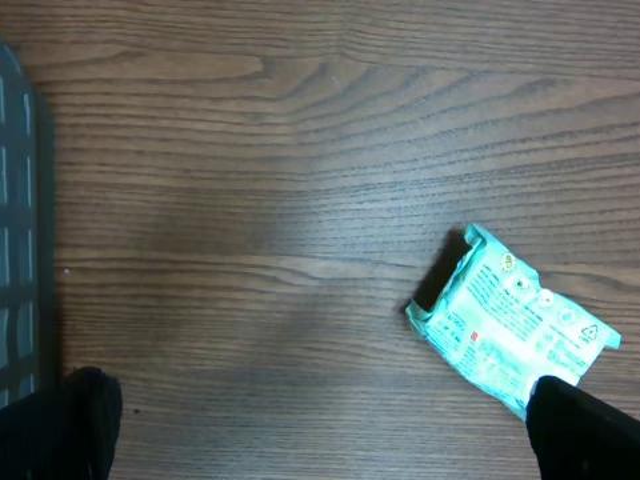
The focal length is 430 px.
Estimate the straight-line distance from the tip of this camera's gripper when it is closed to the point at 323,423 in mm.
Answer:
190

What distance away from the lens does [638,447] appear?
6.5 centimetres

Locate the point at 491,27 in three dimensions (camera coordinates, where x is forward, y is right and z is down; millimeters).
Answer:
(274, 109, -135)

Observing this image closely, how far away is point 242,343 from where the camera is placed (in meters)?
0.266

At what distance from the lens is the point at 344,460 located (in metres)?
0.268

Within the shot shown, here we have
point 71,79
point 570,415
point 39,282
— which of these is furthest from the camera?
point 71,79

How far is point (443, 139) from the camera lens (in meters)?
0.272

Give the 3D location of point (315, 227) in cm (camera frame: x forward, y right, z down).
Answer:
(26.8, -0.3, -0.8)

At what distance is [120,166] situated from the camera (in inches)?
10.33

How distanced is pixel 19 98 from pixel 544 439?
25.1cm

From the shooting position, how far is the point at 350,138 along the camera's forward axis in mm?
269

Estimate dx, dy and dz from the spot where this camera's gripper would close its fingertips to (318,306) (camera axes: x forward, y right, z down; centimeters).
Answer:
(17.3, 0.0, 0.7)

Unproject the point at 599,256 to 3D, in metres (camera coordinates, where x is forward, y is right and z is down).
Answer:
(0.276, 0.180, 0.011)

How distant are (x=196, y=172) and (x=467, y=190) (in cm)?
16.8

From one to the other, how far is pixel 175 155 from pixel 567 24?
0.262 meters

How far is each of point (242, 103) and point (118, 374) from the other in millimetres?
182

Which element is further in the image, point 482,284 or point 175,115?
point 175,115

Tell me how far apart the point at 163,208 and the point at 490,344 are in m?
0.210

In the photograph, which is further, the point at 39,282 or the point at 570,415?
the point at 39,282

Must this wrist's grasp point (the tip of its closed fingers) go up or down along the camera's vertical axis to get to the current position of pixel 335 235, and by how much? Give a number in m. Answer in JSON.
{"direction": "up", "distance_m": 0.037}

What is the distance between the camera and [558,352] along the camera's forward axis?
0.833 feet

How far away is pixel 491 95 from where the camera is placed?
273mm

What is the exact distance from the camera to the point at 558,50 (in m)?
0.276

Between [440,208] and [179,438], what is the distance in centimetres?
21.5

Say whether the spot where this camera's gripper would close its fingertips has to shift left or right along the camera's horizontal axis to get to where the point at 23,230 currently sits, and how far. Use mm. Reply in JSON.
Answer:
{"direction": "left", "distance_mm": 142}

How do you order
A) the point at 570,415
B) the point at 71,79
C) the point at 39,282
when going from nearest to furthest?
the point at 570,415, the point at 39,282, the point at 71,79

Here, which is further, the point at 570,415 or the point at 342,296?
the point at 342,296
